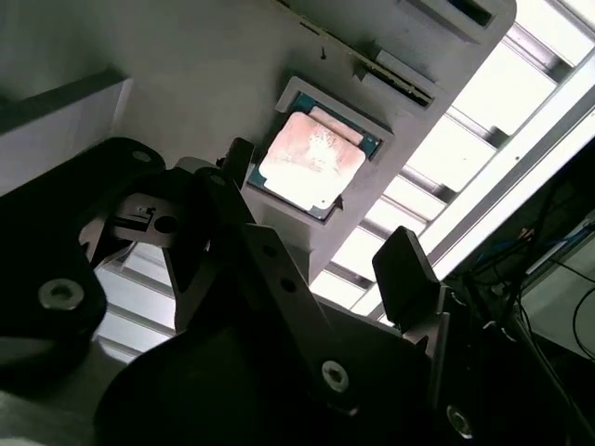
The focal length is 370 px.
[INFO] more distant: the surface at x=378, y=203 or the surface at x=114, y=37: the surface at x=378, y=203
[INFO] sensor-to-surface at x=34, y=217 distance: 7.2 centimetres
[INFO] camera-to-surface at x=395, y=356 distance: 8.7 centimetres
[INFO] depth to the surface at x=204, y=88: 18.1 centimetres
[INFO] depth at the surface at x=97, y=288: 6.6 centimetres
